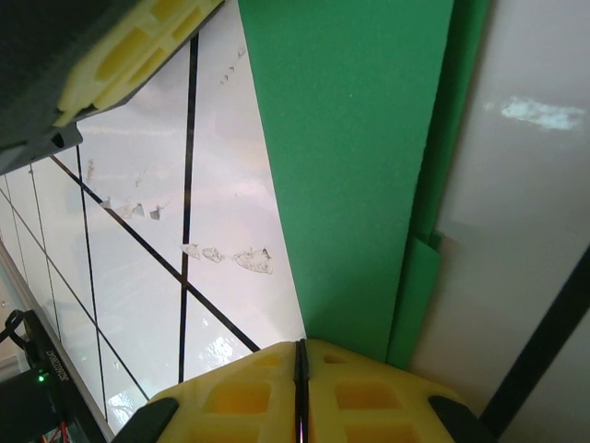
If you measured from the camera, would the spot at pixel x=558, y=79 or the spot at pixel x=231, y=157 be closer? spot at pixel x=558, y=79
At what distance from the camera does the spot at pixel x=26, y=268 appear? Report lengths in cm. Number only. 37.7
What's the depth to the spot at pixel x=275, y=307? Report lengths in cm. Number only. 10.2
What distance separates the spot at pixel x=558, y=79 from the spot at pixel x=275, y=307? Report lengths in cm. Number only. 8.0
